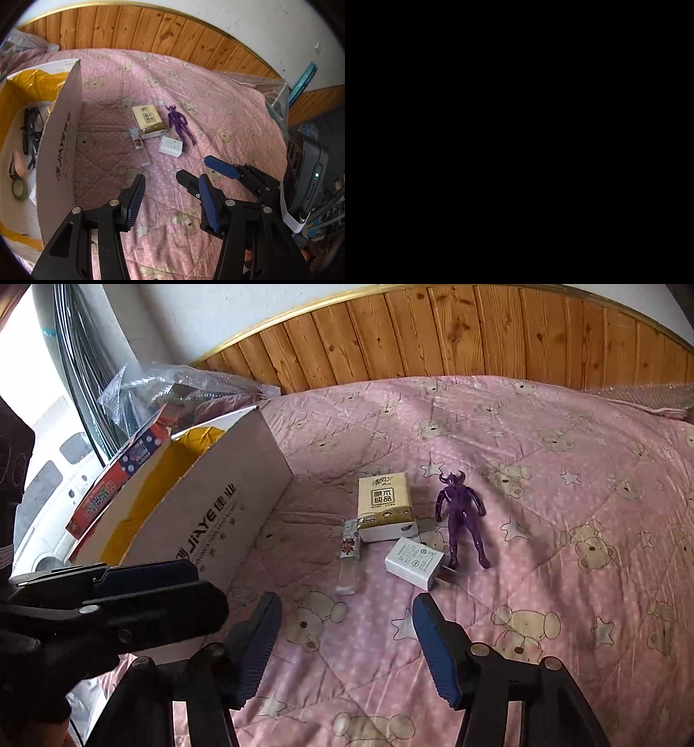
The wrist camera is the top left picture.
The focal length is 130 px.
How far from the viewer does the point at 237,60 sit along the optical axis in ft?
1.754

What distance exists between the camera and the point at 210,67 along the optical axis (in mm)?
577

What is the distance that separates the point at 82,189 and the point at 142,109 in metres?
0.200

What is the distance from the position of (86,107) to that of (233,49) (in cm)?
66.5

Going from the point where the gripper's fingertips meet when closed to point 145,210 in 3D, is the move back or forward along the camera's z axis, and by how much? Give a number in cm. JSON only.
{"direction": "forward", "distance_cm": 6.9}

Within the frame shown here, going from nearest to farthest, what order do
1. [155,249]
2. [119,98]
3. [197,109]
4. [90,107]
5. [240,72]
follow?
[155,249] < [90,107] < [119,98] < [197,109] < [240,72]

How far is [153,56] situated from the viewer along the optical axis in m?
0.468

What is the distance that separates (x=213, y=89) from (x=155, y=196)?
0.456m

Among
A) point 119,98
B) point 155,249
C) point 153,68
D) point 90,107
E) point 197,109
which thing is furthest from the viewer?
point 153,68

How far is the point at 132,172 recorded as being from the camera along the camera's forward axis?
0.226 m

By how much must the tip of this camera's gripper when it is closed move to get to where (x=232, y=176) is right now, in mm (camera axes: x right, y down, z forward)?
(89, 14, 43)

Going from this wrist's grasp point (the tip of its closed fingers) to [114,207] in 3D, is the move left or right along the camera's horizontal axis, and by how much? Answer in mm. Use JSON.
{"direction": "left", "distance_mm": 35}

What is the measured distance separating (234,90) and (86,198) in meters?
0.687

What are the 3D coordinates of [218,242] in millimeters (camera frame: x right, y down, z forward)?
(97, 202, 201)

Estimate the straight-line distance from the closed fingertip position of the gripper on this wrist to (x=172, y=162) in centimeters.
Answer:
13.6

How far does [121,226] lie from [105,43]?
2.091 ft

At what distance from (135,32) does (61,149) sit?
20.81 inches

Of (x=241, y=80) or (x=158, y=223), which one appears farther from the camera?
(x=241, y=80)

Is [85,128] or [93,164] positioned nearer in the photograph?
[93,164]

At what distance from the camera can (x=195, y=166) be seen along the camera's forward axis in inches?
10.96

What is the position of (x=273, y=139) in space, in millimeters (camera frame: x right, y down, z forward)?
(480, -15, 490)

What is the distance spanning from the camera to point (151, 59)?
17.92 inches

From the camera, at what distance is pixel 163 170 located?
24.9cm

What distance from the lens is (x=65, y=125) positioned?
5.72 inches

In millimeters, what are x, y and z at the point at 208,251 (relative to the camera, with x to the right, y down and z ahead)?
(72, 210, 187)

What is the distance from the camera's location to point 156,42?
0.451m

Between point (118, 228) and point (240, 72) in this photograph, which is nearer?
point (118, 228)
